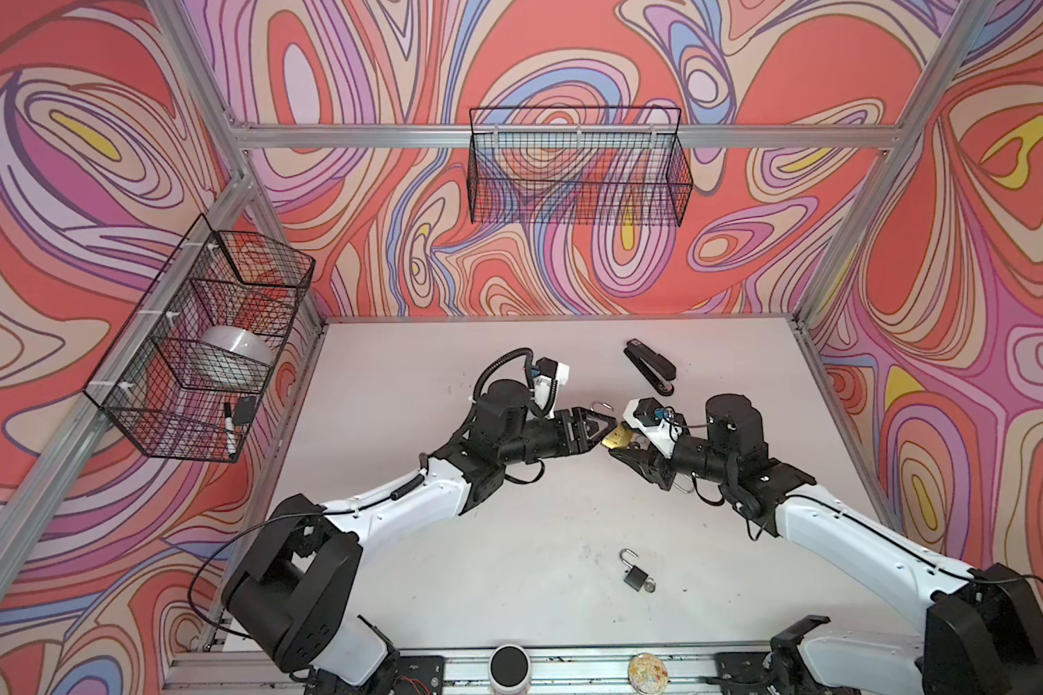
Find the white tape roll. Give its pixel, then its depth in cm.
(237, 357), 70.7 cm
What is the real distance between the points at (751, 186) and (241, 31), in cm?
94.9
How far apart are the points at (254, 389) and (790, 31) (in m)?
1.020
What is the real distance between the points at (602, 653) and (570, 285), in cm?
76.7
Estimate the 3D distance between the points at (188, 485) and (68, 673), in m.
0.282
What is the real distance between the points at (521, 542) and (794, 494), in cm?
46.9
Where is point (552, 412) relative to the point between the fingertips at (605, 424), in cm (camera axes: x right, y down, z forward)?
-8.4, -2.5, -6.5
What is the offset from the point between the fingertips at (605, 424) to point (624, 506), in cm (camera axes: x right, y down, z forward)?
5.3, 16.5, 13.9
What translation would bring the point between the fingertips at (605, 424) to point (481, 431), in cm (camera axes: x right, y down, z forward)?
-17.8, -0.6, -13.7
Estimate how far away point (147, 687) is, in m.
0.707
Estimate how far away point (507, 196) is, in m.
1.048
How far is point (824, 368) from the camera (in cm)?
121.2
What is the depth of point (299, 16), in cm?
80.1
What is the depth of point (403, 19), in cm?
81.4
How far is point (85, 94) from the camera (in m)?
0.639
